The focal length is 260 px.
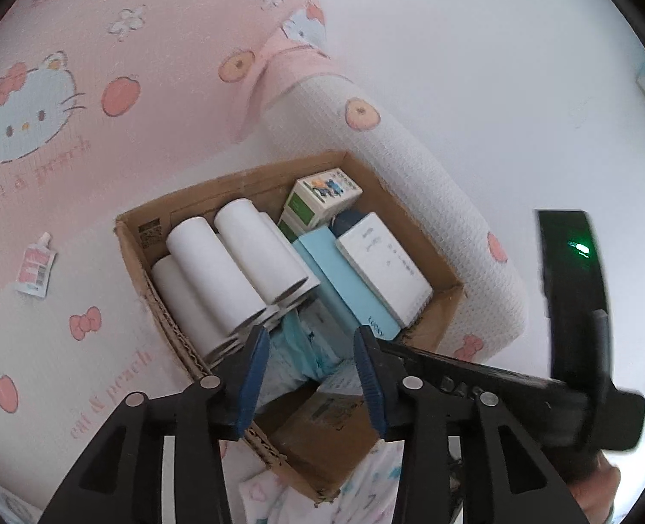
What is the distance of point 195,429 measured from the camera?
52 mm

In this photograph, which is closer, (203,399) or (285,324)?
(203,399)

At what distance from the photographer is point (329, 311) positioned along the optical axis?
28.9 centimetres

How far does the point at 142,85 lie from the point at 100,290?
12.92 inches

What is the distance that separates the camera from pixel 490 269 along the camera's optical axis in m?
0.308

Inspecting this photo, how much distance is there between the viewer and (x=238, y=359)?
87 mm

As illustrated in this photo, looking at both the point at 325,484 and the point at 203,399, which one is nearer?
the point at 203,399

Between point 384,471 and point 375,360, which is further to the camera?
point 384,471

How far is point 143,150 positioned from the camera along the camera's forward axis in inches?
14.37

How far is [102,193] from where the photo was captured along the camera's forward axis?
31.6 cm

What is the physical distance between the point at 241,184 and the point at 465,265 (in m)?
0.296

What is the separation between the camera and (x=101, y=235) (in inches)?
11.65

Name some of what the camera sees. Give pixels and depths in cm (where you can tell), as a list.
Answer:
- open cardboard box (134, 246)
- small green-and-white carton (321, 195)
- white box (385, 263)
- small pink sachet (36, 272)
- blue mask packet (304, 357): 30.8 cm
- rolled white quilt (428, 220): 33.6 cm

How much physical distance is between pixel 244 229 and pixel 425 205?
243 mm

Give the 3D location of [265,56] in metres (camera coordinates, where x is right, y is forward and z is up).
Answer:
(-0.099, 0.360, 0.370)

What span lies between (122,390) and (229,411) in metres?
0.304

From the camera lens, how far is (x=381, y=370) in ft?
0.275

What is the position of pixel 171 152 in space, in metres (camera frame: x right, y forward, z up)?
(-0.281, 0.407, 0.207)
